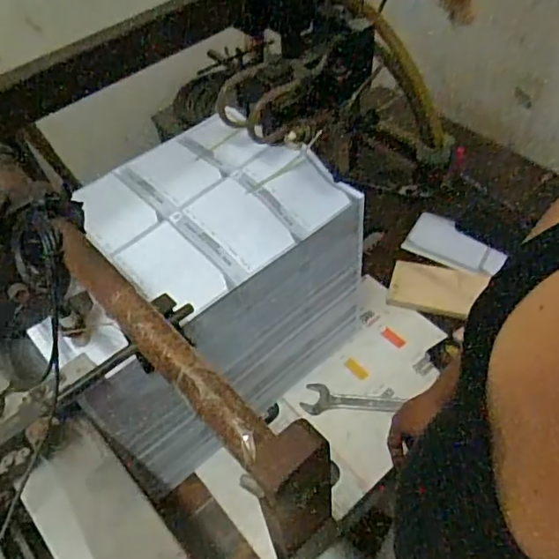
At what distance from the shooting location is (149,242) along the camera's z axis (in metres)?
0.712

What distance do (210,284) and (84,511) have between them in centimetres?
27.7

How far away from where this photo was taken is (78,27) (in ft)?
5.627

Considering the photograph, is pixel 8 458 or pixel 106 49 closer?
pixel 8 458

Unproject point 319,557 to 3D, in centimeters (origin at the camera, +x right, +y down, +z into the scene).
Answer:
(3.3, 22.7, 45.6)

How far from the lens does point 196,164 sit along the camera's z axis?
2.608ft

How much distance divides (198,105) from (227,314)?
1034 mm

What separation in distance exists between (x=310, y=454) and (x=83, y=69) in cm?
47.4

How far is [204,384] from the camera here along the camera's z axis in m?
0.385

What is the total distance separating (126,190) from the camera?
2.550 ft

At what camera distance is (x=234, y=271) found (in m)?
0.680

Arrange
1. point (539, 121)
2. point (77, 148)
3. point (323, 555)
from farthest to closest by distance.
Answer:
point (77, 148), point (539, 121), point (323, 555)

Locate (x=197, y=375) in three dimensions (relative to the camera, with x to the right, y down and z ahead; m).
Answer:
(-0.057, 0.067, 0.391)

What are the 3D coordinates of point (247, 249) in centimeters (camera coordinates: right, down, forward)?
(-4.0, -3.7, 69.7)

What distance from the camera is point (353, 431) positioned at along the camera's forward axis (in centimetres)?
86.0

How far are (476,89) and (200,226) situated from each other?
0.907m

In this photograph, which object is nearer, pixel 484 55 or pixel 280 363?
pixel 280 363

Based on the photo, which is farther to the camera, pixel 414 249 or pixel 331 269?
pixel 414 249

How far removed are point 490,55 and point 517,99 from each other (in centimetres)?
18.4

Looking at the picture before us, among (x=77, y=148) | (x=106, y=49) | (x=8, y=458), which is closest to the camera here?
(x=8, y=458)

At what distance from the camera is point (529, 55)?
1.265m

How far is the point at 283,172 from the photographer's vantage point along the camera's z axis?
75.8 cm

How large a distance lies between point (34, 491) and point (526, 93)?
1349mm
